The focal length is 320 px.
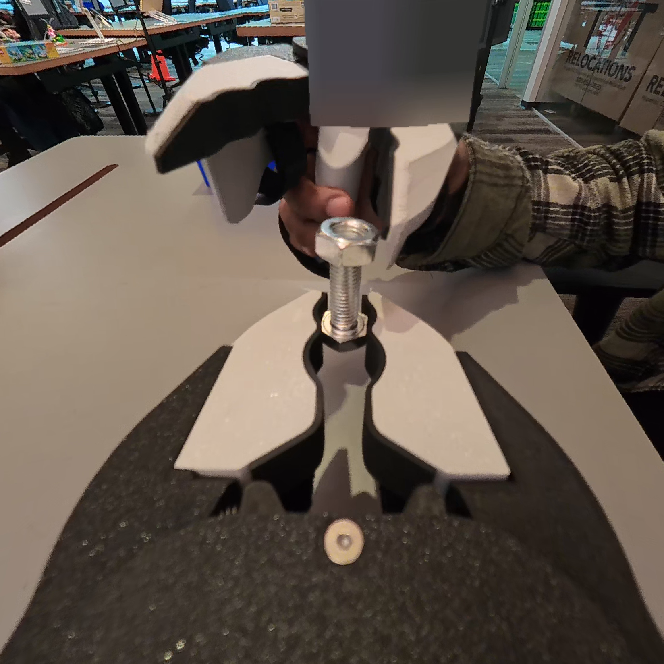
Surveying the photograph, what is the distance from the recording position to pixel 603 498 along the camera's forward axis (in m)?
0.173

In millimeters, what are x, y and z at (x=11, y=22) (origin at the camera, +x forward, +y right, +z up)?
(2322, -2247, 2192)

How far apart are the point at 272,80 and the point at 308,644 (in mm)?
154

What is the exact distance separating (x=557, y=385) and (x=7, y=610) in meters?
0.323

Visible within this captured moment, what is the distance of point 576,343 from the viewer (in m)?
0.245

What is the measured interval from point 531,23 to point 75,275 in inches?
260.39

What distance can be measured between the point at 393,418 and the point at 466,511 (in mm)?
22

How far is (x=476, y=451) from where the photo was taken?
2.64 inches

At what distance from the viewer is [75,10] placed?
11.556 ft

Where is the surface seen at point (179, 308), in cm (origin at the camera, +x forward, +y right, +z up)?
(29.7, -13.4, 2.3)

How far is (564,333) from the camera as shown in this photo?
0.252m

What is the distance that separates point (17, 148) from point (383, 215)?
8.973 ft

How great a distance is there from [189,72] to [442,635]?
4.526 m

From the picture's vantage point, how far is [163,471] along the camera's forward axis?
0.065 meters

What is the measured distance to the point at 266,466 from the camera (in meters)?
0.066

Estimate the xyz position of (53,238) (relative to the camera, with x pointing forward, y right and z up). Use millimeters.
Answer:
(389, -320, 110)

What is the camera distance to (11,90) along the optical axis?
188.7 centimetres

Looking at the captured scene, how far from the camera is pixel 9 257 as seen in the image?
1.197ft
